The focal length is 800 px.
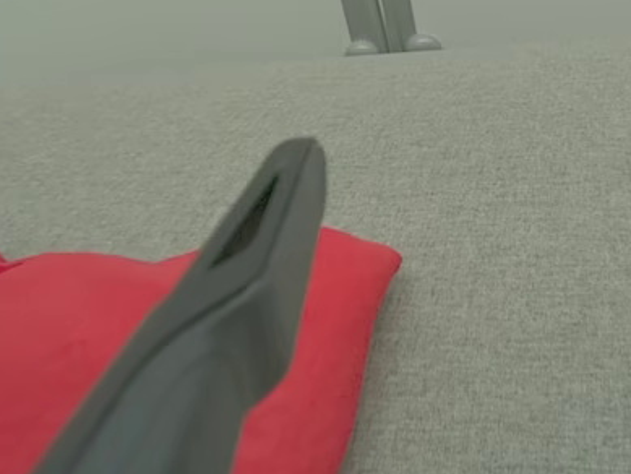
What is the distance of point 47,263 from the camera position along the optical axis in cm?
33.7

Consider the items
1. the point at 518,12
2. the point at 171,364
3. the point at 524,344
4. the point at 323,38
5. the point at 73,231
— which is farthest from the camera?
the point at 323,38

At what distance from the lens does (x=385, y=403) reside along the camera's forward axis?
269 mm

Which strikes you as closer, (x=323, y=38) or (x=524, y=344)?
(x=524, y=344)

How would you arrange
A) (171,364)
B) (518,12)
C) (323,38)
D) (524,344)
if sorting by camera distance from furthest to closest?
(323,38), (518,12), (524,344), (171,364)

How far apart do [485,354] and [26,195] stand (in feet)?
0.886

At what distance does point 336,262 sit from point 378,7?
59.5 cm

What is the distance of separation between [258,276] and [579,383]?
190 millimetres

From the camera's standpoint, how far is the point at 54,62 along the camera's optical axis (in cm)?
96.7

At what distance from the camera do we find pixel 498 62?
17.68 inches

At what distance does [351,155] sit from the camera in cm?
39.3

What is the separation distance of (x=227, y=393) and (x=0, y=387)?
8.44 inches

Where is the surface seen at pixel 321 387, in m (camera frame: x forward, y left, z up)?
(0.252, -0.003, -0.044)

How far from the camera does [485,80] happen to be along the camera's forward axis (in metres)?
0.433

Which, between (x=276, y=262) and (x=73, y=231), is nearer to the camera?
(x=276, y=262)

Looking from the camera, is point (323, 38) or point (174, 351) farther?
point (323, 38)

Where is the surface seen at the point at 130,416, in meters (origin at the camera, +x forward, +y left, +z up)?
(0.076, 0.015, -0.015)

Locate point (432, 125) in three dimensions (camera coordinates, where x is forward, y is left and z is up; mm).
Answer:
(397, -59, 55)

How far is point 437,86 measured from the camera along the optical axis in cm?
43.8

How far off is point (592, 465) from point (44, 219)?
0.939 ft

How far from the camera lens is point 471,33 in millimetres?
806

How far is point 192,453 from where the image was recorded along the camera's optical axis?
77 mm

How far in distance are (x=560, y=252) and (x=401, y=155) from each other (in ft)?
0.354
